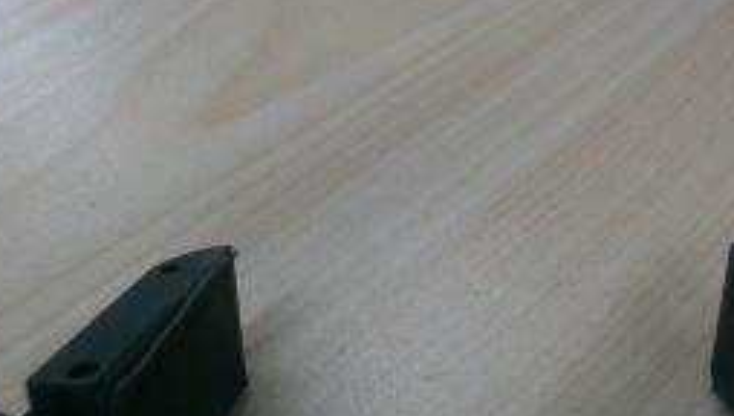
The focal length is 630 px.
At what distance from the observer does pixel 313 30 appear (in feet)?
0.48

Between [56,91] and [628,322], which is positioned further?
[56,91]

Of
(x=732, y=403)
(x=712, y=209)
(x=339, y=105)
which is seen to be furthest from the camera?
(x=339, y=105)

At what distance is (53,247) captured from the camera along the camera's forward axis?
121 mm

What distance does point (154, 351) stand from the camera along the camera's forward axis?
0.07m

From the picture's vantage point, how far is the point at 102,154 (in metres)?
0.13

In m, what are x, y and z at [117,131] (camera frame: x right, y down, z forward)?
(-0.051, -0.015, 0.135)

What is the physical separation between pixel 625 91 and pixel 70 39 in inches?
4.89

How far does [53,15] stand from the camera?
0.509 ft

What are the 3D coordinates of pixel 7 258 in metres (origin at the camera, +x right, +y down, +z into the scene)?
(-0.065, 0.009, 0.121)

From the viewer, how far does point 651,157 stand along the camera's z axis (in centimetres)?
12.2

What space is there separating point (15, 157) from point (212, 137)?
0.128ft

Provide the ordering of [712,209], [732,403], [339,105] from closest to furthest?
[732,403] → [712,209] → [339,105]

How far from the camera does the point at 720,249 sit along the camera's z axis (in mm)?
110

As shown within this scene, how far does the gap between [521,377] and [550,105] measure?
60 mm

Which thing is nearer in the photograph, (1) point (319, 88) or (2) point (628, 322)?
(2) point (628, 322)

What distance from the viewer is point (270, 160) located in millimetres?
129

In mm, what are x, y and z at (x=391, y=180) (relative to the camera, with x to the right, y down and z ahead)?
(5, -5, 124)

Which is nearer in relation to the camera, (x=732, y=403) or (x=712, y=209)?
(x=732, y=403)

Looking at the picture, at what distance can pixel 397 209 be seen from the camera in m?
0.12

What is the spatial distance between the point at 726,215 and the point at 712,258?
11 mm

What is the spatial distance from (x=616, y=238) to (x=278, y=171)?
0.218 ft
